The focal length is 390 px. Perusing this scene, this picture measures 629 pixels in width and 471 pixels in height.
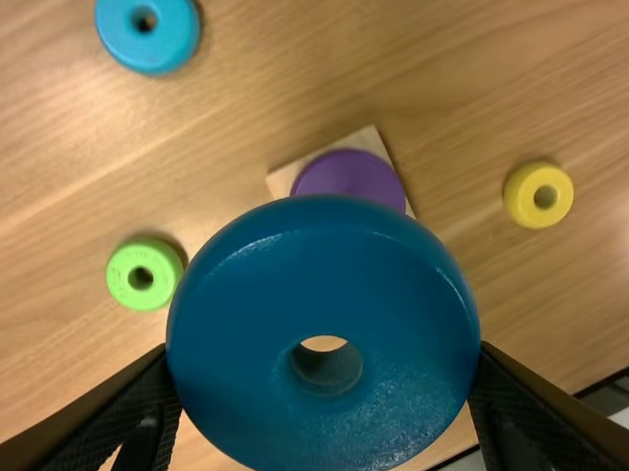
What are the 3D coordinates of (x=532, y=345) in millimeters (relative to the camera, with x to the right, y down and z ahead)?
(184, 93, 327)

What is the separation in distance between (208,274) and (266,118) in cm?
22.7

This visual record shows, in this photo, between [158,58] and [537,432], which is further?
[158,58]

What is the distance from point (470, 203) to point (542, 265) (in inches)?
3.23

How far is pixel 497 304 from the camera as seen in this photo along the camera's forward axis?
318 mm

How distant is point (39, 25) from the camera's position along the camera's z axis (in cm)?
25.8

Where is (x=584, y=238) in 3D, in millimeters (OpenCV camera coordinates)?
(219, 2, 312)

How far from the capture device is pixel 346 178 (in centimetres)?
25.0

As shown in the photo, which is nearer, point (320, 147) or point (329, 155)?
point (329, 155)

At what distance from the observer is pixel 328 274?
7.0 centimetres

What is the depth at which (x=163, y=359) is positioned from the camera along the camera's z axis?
3.09 inches

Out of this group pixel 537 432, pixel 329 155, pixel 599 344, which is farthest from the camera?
pixel 599 344

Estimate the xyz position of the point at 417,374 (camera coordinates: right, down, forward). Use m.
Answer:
(0.020, 0.027, 0.077)

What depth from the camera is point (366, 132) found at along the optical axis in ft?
0.871

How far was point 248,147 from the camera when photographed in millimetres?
282

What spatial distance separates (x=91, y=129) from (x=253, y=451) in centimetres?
26.5

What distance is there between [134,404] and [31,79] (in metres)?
0.287

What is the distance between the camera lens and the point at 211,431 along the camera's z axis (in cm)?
8.1

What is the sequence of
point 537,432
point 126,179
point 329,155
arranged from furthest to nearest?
1. point 126,179
2. point 329,155
3. point 537,432

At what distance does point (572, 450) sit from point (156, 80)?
0.961 feet

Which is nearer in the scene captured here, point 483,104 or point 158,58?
point 158,58

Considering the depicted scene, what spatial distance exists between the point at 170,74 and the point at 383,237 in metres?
0.254

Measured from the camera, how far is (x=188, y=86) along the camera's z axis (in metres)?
0.271
